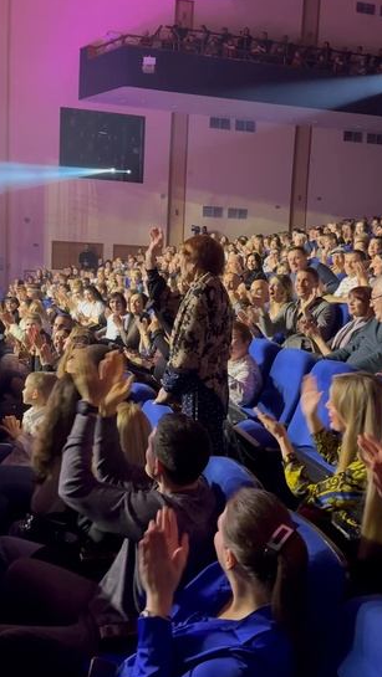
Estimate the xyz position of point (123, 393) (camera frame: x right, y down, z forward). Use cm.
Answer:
(-12, 10, 120)

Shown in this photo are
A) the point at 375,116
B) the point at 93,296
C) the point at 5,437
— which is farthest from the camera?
the point at 375,116

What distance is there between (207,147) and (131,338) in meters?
7.65

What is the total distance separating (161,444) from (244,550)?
262 mm

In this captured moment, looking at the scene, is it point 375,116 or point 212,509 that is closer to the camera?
point 212,509

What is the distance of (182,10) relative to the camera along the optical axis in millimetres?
9934

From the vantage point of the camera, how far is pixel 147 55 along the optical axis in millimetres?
8160

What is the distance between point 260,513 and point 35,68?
10.2 m

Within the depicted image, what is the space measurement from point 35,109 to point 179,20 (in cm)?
254

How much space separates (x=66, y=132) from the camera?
9.91m

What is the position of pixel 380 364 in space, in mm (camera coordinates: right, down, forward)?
(569, 78, 2008)

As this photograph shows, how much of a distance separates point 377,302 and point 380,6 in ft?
34.1

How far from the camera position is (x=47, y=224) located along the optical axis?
10.2 meters

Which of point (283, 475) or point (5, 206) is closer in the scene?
point (283, 475)

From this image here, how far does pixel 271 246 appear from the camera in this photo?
6186mm

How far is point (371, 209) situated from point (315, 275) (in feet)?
29.4

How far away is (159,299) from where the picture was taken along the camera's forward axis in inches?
71.8

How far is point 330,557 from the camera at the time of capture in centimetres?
78

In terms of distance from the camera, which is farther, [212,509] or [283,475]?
[283,475]

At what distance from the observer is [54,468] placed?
136cm

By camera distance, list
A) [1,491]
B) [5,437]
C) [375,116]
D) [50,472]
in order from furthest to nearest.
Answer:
1. [375,116]
2. [5,437]
3. [1,491]
4. [50,472]

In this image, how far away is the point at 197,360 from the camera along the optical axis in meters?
1.52

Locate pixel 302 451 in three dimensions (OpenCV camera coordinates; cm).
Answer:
(31, 31, 183)
